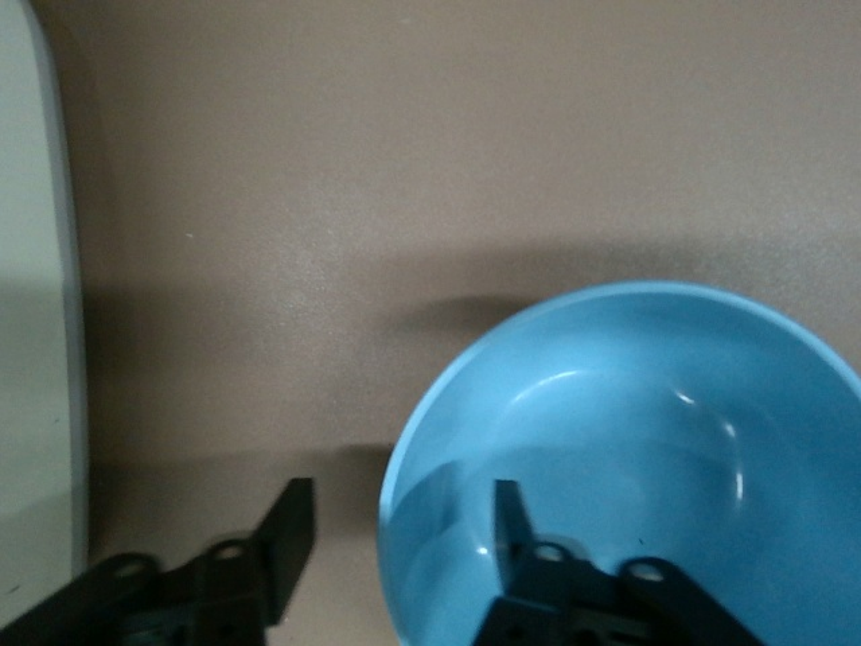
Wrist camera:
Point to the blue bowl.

[631, 446]

